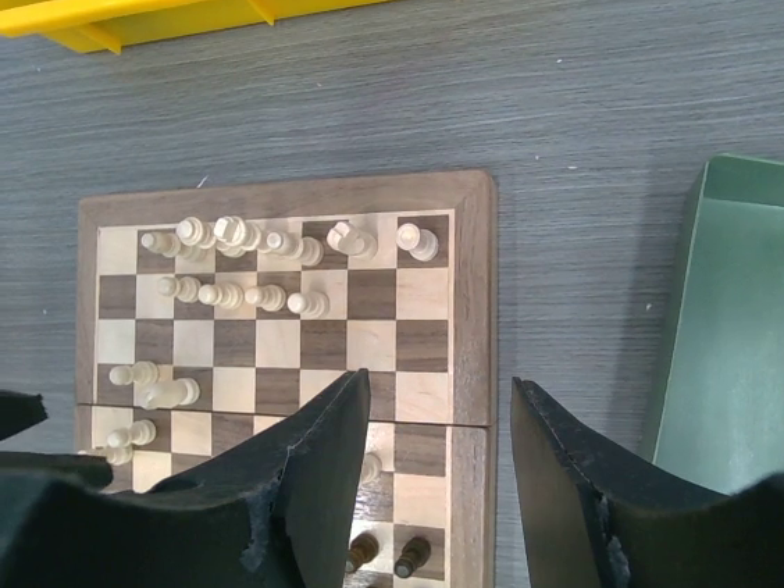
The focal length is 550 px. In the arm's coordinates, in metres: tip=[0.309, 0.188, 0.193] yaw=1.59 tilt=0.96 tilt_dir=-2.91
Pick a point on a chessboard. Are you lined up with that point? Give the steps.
Chessboard: at (409, 320)
Spot straight below the gripper: (527, 374)
Error right in the image ≈ -0.062 m
Error up in the image ≈ 0.030 m
Image right, in the arm's axes = (cos(yaw), sin(yaw)) = (cos(1.59), sin(1.59)) = (-0.019, 1.000)
Image up, in the arm's axes = (-sin(yaw), cos(yaw)) = (-1.000, -0.019)
Move = error right * image right + error up * image up = -0.062 * (-0.019, 1.000) + 0.030 * (-1.000, -0.019) = (-0.029, -0.063) m
New position = tip + move = (0.309, 0.188) + (-0.029, -0.063) = (0.280, 0.125) m
Length of the move = sqrt((-0.029)^2 + (-0.063)^2) = 0.069 m
Lined up (within 0.02 m)? 0.069 >= 0.02, so no
